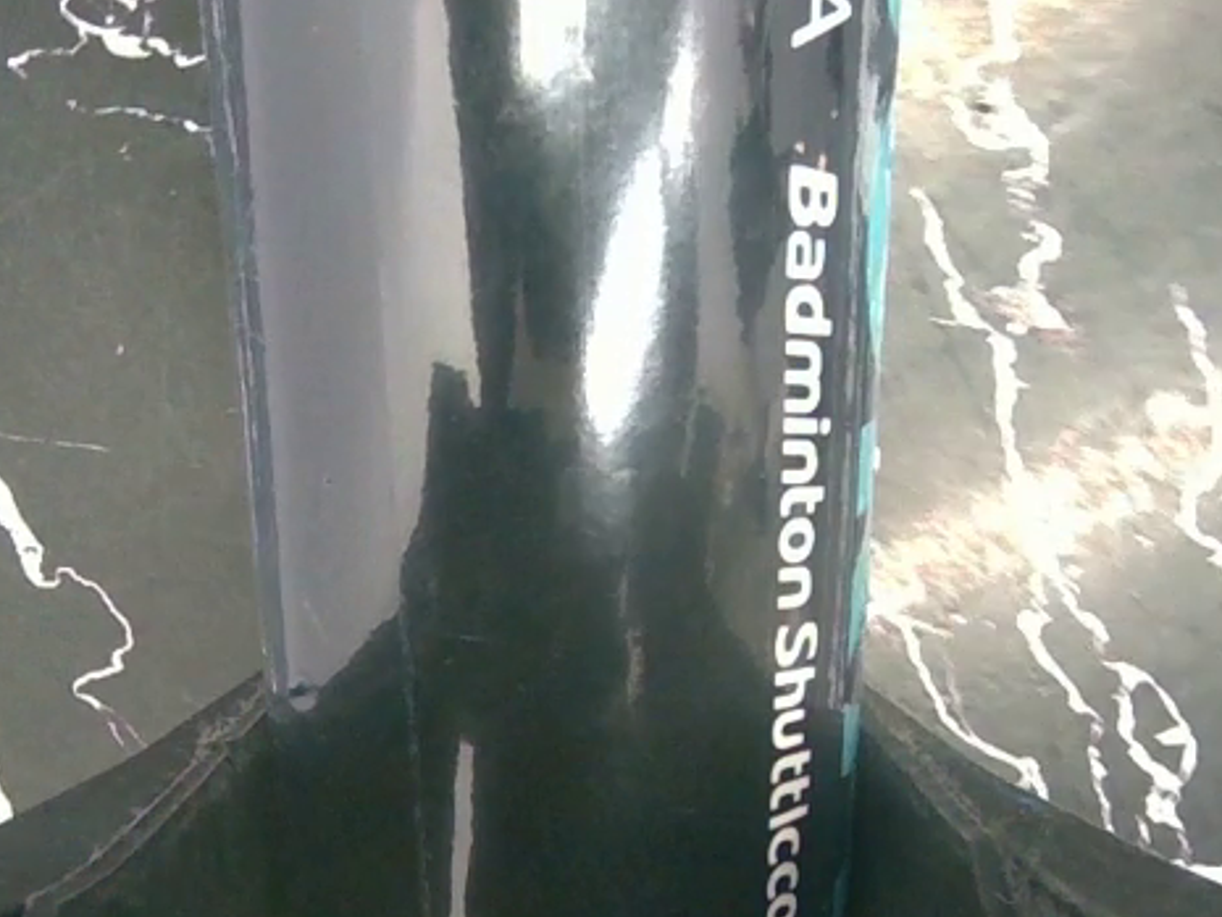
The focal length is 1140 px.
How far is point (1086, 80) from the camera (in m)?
0.19
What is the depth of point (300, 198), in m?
0.09
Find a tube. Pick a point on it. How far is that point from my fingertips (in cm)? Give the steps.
Where the fingertips would meet: at (569, 698), depth ~ 14.9 cm
Tube: at (547, 111), depth ~ 8.7 cm
Ahead = object depth - fingertip depth = 8.7 - 14.9 = -6.2 cm
Right of the fingertips ~ -0.1 cm
Down from the fingertips ~ -5.2 cm
Total distance = sqrt(ahead**2 + right**2 + down**2) = sqrt((-6.2)**2 + (-0.1)**2 + (-5.2)**2) = 8.1 cm
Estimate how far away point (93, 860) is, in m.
0.09
